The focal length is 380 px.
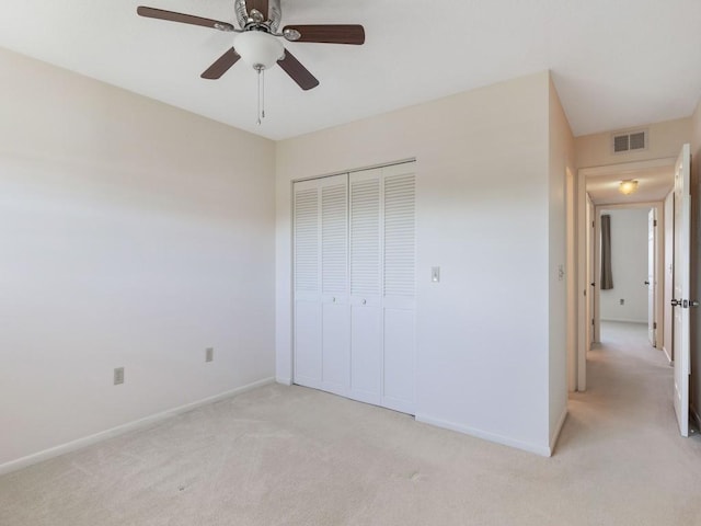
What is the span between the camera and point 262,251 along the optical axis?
3.83m

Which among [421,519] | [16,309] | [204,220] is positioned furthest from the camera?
[204,220]

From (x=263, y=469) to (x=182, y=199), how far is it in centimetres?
212

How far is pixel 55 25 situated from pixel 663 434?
15.2 feet

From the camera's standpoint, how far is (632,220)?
307 inches

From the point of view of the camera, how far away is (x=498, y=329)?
2627mm

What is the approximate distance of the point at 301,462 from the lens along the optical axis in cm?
236

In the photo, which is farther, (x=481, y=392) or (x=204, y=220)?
(x=204, y=220)

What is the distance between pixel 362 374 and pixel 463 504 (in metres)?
1.53

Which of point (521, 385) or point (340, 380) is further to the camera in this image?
point (340, 380)

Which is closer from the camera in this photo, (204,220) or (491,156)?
(491,156)

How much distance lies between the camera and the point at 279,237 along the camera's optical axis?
3943 millimetres

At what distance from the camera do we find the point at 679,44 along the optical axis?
2135mm

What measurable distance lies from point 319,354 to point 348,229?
4.05 feet

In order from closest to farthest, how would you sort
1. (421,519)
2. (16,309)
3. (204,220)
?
1. (421,519)
2. (16,309)
3. (204,220)

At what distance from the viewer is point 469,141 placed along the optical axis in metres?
2.76

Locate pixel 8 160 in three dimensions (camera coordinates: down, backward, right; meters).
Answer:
(-0.61, -2.28, -2.03)

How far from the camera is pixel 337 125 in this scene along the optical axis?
11.4 ft

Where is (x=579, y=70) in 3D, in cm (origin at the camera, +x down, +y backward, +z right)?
(-123, -245, 146)

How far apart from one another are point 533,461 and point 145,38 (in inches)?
133

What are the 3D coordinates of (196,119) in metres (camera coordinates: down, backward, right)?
(-1.21, -3.25, -1.30)

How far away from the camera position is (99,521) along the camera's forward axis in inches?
72.4

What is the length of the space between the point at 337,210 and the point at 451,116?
128 centimetres
